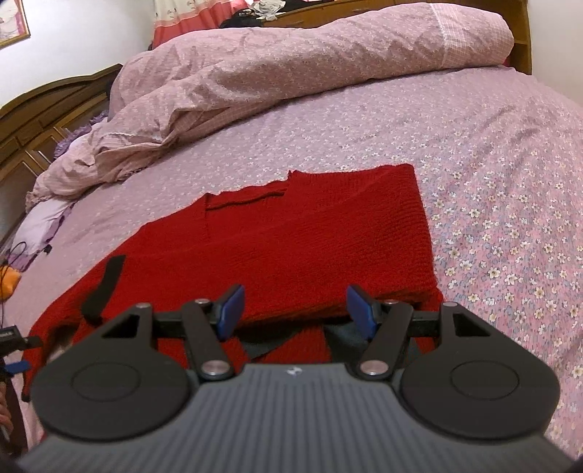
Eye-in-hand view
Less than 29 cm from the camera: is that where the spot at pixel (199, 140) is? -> No.
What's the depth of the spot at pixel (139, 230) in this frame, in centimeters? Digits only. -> 39.5
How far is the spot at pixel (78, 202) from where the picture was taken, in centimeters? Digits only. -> 76.1
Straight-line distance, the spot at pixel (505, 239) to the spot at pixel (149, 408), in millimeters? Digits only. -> 279
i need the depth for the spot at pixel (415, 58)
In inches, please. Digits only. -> 21.2
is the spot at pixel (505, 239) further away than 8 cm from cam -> Yes.
